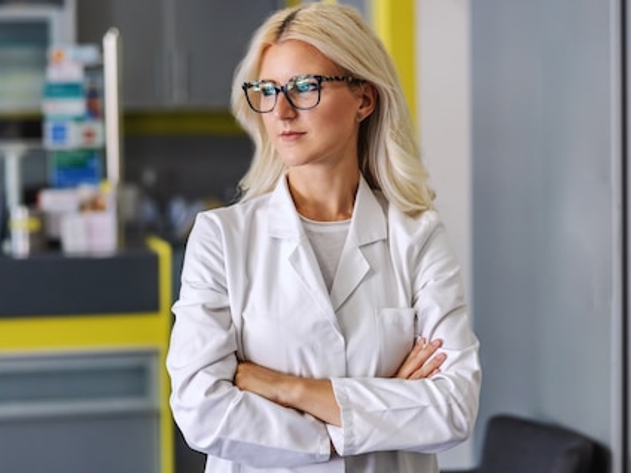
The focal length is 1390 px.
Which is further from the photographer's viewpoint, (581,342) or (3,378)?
(3,378)

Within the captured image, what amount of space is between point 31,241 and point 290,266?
2578mm

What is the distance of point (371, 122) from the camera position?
2254 millimetres

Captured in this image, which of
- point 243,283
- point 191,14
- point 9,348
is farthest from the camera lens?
point 191,14

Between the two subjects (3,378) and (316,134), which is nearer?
(316,134)

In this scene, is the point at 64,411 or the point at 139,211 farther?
the point at 139,211

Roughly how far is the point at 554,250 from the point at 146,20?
355cm

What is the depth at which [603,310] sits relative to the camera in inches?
129

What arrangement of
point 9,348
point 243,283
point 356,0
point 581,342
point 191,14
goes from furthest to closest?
point 191,14, point 356,0, point 9,348, point 581,342, point 243,283

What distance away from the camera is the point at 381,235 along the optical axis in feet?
7.09

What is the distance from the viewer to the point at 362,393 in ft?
6.65

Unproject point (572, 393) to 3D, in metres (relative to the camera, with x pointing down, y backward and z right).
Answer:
(0.39, -3.46, 0.63)

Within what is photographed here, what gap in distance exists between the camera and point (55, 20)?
648cm

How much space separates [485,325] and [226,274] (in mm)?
1991

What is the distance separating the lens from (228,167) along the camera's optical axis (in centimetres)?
715

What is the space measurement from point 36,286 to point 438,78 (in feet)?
5.29

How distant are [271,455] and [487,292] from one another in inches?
80.0

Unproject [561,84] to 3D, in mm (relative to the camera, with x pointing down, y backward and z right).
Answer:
(-378, -3459, 610)

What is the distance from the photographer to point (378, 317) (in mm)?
2090

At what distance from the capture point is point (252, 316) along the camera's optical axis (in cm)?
208

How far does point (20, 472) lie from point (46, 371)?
0.32 m

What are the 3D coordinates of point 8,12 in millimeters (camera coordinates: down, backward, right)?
(-1038, -6430, -1424)

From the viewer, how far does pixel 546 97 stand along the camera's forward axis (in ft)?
11.7
